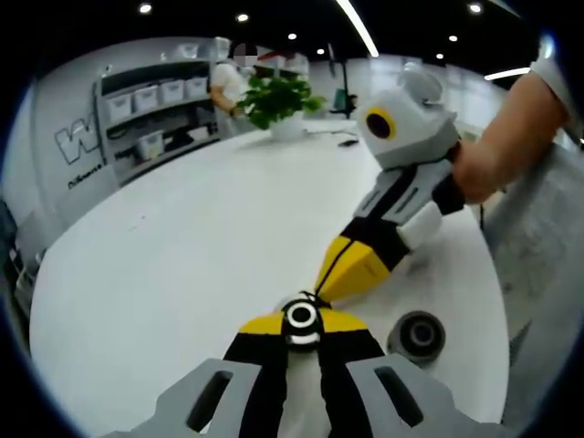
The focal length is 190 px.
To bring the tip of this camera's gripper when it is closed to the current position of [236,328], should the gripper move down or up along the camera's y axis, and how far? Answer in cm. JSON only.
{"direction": "down", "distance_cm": 2.3}

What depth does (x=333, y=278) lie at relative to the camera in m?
0.12

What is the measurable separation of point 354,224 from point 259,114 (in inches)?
27.64

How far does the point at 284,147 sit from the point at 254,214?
0.47 metres

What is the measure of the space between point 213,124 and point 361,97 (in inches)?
155.64

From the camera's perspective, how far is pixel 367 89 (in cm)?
402.0

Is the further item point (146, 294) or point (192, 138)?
point (192, 138)

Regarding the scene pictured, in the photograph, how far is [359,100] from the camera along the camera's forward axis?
14.058ft

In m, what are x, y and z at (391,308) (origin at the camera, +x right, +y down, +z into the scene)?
(0.074, 0.068, 0.135)

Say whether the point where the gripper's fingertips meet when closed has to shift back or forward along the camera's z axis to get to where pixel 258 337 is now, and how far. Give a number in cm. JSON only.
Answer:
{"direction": "back", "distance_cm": 4.0}

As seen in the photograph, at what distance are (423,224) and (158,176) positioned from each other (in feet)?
2.75

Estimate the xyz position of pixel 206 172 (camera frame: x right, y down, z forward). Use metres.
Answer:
(-0.270, -0.152, 0.508)

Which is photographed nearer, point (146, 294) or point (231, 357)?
point (231, 357)

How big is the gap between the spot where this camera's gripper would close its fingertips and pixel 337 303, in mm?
42

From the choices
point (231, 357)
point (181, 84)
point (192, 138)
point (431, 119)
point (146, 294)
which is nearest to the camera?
point (231, 357)

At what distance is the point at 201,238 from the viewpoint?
0.777 feet

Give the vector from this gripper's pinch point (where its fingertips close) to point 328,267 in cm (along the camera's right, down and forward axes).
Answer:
(1.7, -2.8, 1.8)

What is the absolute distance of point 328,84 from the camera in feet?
13.77

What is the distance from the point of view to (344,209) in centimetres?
26.6

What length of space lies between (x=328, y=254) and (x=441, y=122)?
13.5 centimetres

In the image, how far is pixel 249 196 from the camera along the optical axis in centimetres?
33.0

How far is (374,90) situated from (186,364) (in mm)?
5681

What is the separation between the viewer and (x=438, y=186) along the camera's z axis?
99mm

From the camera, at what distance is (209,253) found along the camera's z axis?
211 mm

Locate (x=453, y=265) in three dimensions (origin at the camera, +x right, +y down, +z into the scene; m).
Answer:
(0.165, 0.043, 0.158)

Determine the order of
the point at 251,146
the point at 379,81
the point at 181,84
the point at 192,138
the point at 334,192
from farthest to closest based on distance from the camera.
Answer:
the point at 379,81
the point at 192,138
the point at 181,84
the point at 251,146
the point at 334,192

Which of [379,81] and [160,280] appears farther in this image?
[379,81]
